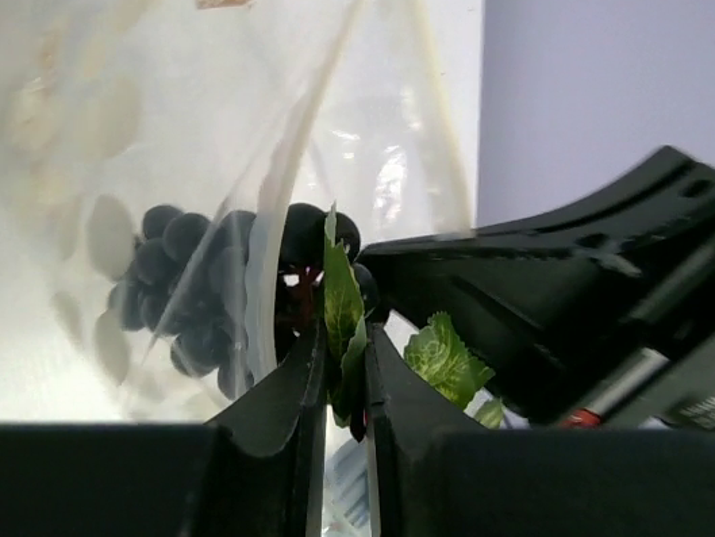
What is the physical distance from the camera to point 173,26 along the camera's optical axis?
0.322 meters

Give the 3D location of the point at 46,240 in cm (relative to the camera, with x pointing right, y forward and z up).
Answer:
(-16.2, 27.2, 1.5)

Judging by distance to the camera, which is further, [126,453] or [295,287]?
[295,287]

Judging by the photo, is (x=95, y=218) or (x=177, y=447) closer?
(x=177, y=447)

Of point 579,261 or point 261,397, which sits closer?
point 261,397

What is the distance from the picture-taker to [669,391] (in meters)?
0.164

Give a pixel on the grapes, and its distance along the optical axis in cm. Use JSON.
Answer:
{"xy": [199, 303], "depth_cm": 19.5}

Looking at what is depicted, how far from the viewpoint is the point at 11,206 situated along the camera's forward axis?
256 millimetres

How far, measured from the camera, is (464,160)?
72.9 centimetres

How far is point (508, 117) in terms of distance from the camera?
83.0 cm

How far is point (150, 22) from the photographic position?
308 mm

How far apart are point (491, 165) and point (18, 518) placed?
2.899 feet

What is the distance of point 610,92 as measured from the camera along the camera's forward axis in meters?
0.746

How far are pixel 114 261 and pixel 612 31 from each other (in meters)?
0.731

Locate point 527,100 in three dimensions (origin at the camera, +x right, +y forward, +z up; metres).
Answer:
(0.263, 0.810, 0.259)

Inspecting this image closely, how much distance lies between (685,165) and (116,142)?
282mm

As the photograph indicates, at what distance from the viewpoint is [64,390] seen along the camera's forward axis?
0.955 feet

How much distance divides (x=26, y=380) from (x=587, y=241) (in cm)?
27.7
